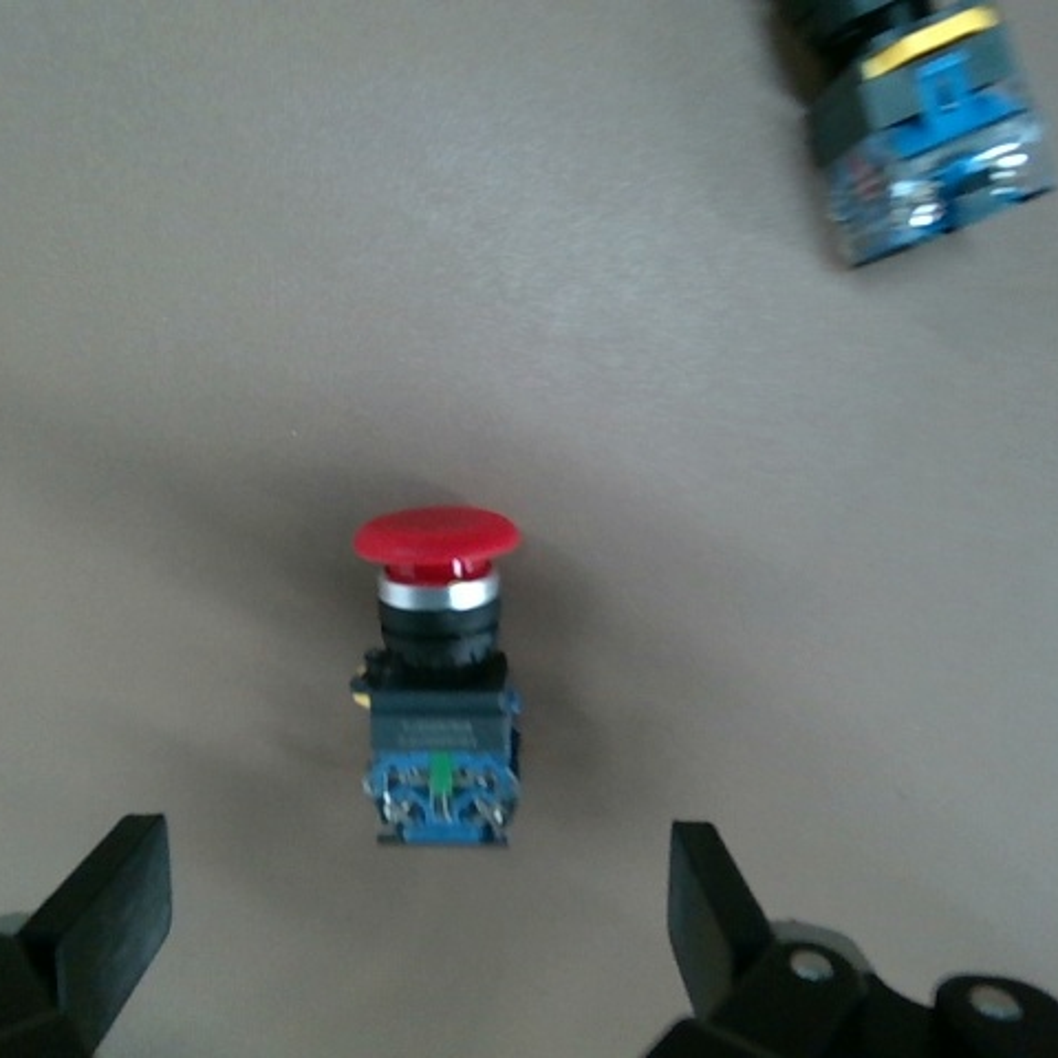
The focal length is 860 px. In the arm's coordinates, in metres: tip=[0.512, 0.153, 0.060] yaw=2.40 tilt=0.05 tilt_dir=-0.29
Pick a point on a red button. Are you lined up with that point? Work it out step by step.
Red button: pixel (426, 545)
Where the gripper would land: (443, 763)
Offset right in the picture ≈ -0.003 m
Offset up in the picture ≈ 0.053 m
Picture right, in the arm's axes = (cos(yaw), sin(yaw)) = (cos(2.40), sin(2.40)) = (-0.737, 0.675)
Picture up, in the arm's axes = (-sin(yaw), cos(yaw)) = (-0.675, -0.737)
Move = offset right · picture right + offset up · picture up = -0.003 · (-0.737, 0.675) + 0.053 · (-0.675, -0.737) = (-0.034, -0.041) m
Target = tip + move = (0.512, 0.153) + (-0.034, -0.041) = (0.478, 0.112) m
Distance to move = √((-0.034)² + (-0.041)²) = 0.053 m
Lined up (within 0.02 m)? 0.053 ≥ 0.02, so no
